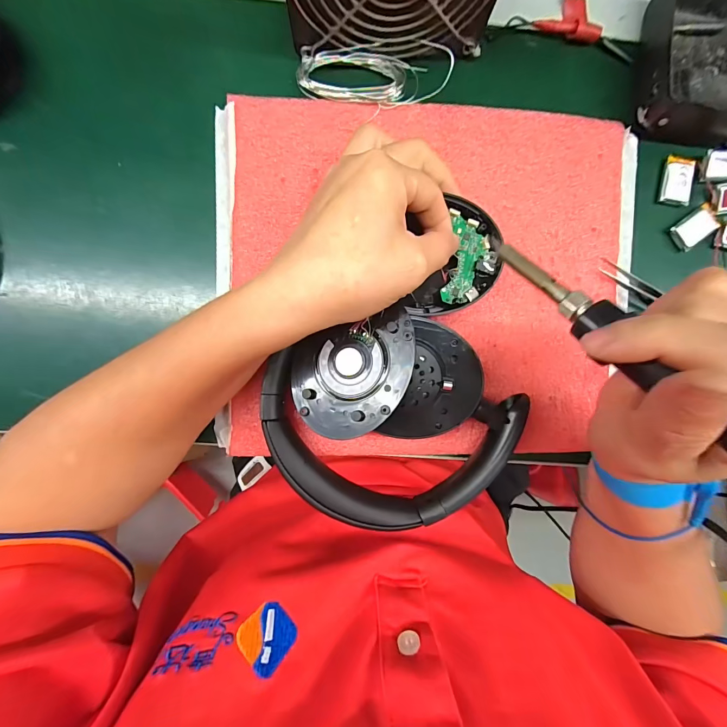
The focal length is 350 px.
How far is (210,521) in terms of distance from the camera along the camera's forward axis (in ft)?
0.931

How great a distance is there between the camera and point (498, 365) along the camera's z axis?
0.242 metres

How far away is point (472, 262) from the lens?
0.223m

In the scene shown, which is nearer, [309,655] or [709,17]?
[309,655]

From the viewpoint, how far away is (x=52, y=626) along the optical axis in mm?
156

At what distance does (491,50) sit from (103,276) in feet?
1.003

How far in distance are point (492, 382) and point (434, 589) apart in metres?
0.137

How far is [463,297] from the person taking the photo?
221mm

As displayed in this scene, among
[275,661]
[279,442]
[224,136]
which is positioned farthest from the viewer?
[224,136]

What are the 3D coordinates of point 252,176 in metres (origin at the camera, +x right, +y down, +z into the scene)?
(-0.072, -0.122, 0.231)

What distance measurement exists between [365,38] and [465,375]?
217 millimetres

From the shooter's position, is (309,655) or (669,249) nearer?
(309,655)

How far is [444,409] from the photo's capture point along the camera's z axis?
21.6 cm

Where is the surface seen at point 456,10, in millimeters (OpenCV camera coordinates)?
(54, -206, 207)

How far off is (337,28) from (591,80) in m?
0.182

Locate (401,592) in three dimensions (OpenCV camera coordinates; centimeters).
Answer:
(2.3, 13.8, 21.3)

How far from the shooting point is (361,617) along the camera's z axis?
0.633ft

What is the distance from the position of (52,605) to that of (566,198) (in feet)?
1.192

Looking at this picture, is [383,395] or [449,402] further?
[449,402]

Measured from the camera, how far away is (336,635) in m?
0.180

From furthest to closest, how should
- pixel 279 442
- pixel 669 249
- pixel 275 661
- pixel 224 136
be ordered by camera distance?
pixel 669 249, pixel 224 136, pixel 279 442, pixel 275 661

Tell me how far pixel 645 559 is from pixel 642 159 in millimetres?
269

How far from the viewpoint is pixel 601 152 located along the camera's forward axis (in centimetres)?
24.0
